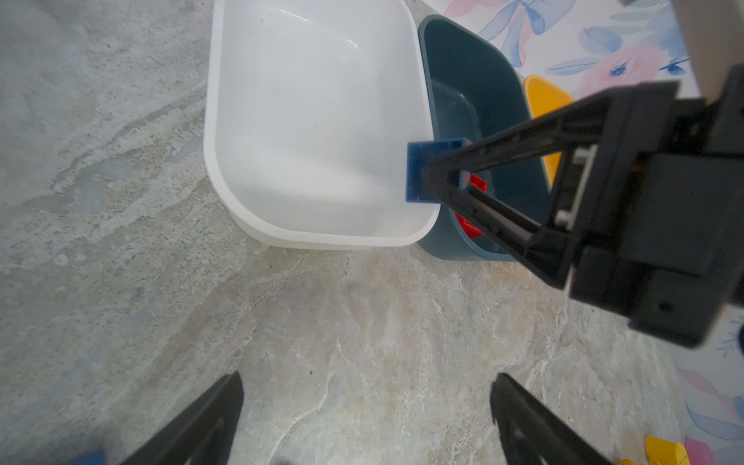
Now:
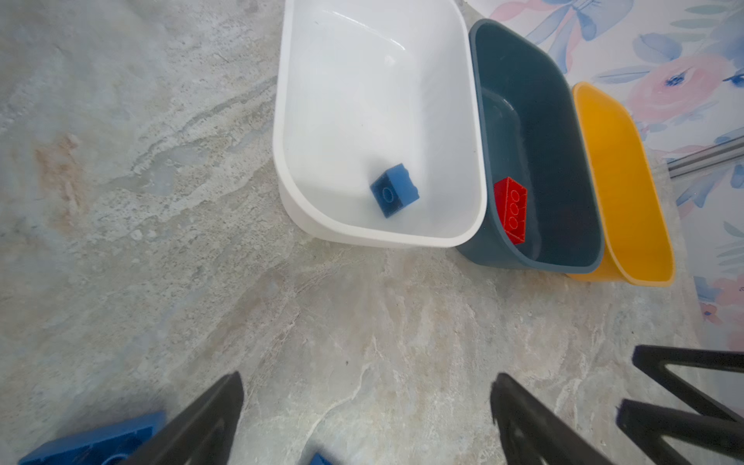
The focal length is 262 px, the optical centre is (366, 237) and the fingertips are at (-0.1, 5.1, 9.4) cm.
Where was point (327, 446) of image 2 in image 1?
[293, 462]
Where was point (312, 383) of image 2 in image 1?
[274, 399]
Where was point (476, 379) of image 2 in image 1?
[446, 373]
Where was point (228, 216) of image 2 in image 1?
[170, 231]
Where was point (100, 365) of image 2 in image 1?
[21, 409]
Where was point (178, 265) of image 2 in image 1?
[113, 289]
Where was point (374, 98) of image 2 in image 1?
[327, 96]
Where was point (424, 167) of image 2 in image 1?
[381, 164]
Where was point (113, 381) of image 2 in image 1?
[39, 425]
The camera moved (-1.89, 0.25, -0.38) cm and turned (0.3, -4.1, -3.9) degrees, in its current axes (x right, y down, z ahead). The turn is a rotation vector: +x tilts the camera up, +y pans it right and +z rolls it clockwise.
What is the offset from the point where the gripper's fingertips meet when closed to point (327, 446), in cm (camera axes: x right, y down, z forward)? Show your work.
Same point in image 1: (293, 462)
Lens distortion: small
Without the rotation = (293, 462) rotated by (-0.3, 4.1, 3.9) degrees = (298, 455)
Parallax in x = 298 - 327 = -29 px
Pixels from centre = 298 - 366 = -68 px
Depth = (focal length × move right - pixels from centre × move ahead) / parallax = (262 × (-1.89) - (-68) × (-0.38)) / (-29) = (-495.18 - 25.84) / (-29) = -521.02 / (-29) = 18.0 cm
Right of the camera ≈ -2.7 cm
Down from the camera ≈ 13.5 cm
Offset = (right, down, depth) - fingertips = (-2.7, 13.5, 18.0) - (-0.1, 5.1, 9.4) = (-2.6, 8.4, 8.6) cm
If I closed now, would that point be between the fingertips? no
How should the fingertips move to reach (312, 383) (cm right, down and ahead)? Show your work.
Same point in image 1: (274, 399)
Lens distortion: small
Without the rotation = (274, 399) rotated by (-0.3, 4.1, 3.9) degrees = (284, 391)
Parallax in x = 284 - 312 = -28 px
Pixels from centre = 284 - 366 = -82 px
Depth = (focal length × move right - pixels from centre × move ahead) / parallax = (262 × (-1.89) - (-82) × (-0.38)) / (-28) = (-495.18 - 31.16) / (-28) = -526.34 / (-28) = 18.8 cm
Right of the camera ≈ -3.9 cm
Down from the camera ≈ 9.8 cm
Offset = (right, down, depth) - fingertips = (-3.9, 9.8, 18.8) - (-0.1, 5.1, 9.4) = (-3.8, 4.7, 9.4) cm
If I closed now, would that point be between the fingertips? no
